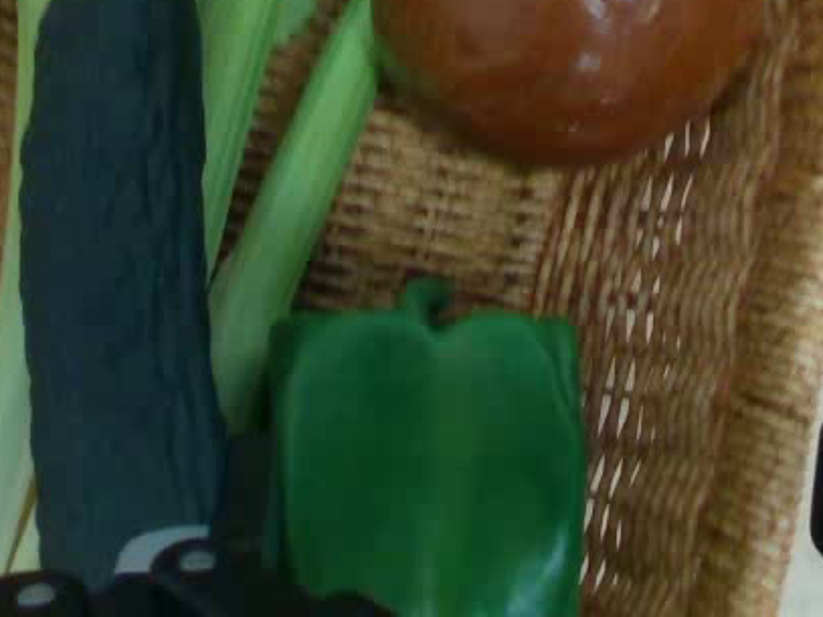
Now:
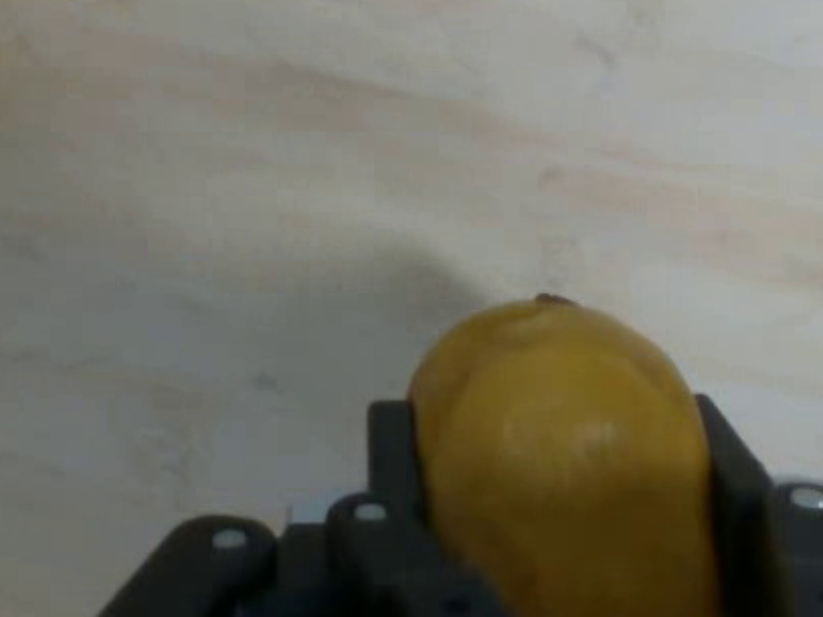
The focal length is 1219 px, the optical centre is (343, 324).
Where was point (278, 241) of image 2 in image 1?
out of view
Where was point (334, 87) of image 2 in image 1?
out of view
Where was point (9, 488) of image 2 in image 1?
out of view
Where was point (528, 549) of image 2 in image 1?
out of view
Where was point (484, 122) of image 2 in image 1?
out of view
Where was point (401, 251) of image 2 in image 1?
out of view
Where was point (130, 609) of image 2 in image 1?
on the gripper
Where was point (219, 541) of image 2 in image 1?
on the gripper
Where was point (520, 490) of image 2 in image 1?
out of view
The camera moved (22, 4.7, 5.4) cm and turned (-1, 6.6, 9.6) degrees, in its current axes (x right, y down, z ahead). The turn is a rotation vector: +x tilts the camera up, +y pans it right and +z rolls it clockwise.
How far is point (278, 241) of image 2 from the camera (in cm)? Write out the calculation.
In image 1: out of view, so can't triangulate
Estimated depth ≈ 26.3 cm
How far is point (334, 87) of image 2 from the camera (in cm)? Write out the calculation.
In image 1: out of view, so can't triangulate
Estimated depth ≈ 26.8 cm
